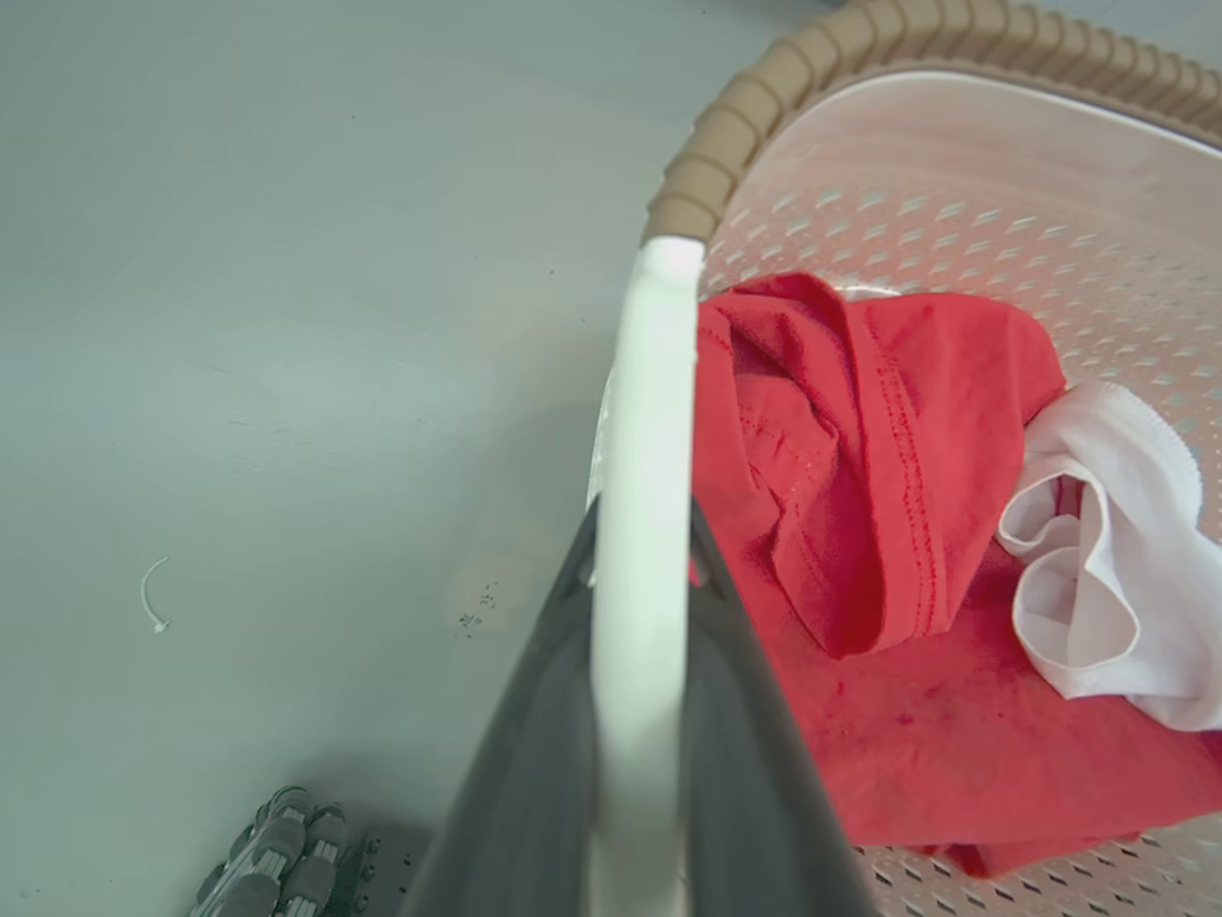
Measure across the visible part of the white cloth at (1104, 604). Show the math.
True span ≈ 5.9 cm
Opposite edges: (1028, 653), (1208, 538)
Apparent span = √((1208 − 1028)² + (653 − 538)²) = 214 px
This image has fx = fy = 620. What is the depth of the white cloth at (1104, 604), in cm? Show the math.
Distance from the camera = focal length × true span / apparent span = 620 × 5.9 / 214 = 17.1 cm
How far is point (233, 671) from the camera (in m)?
0.339
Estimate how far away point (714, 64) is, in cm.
35.2
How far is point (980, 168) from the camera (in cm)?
15.5
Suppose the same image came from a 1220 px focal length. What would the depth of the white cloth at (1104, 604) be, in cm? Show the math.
Distance from the camera = focal length × true span / apparent span = 1220 × 5.9 / 214 = 33.6 cm
